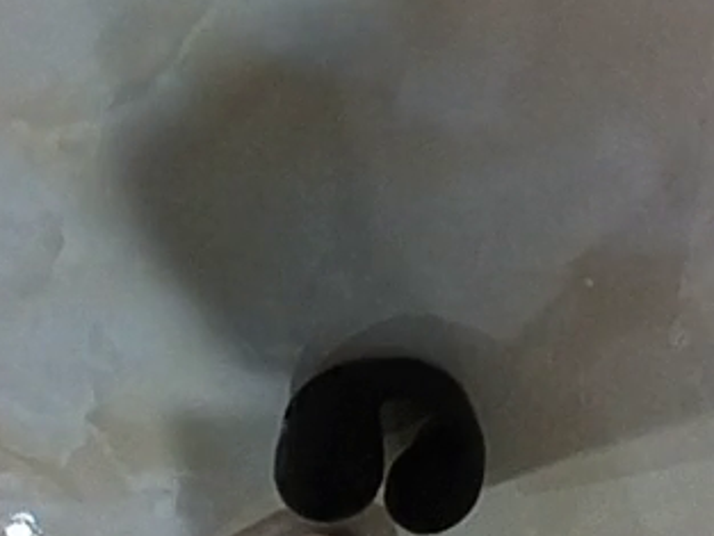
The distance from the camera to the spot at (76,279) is 9.4 cm.
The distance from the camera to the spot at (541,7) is 7.2 cm.
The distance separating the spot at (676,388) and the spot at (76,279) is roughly 7.8 cm.
